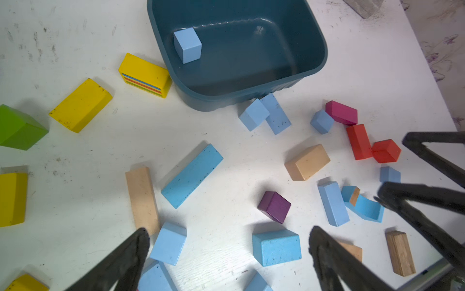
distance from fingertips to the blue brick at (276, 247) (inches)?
My estimate: 5.9 inches.
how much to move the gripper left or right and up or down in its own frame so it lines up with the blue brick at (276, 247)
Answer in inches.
It's 2.4 inches to the right and 4.7 inches down.
